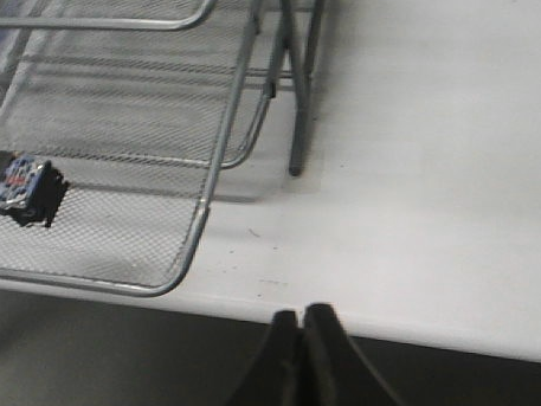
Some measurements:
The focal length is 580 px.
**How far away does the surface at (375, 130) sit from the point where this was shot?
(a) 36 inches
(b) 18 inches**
b

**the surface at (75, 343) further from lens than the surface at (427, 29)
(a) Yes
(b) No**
a

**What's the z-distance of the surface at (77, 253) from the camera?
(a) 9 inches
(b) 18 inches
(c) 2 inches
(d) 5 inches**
b

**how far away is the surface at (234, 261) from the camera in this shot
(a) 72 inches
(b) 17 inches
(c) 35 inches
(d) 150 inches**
b

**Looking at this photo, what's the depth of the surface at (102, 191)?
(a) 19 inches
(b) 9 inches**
a

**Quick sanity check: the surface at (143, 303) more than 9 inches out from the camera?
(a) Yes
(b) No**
a

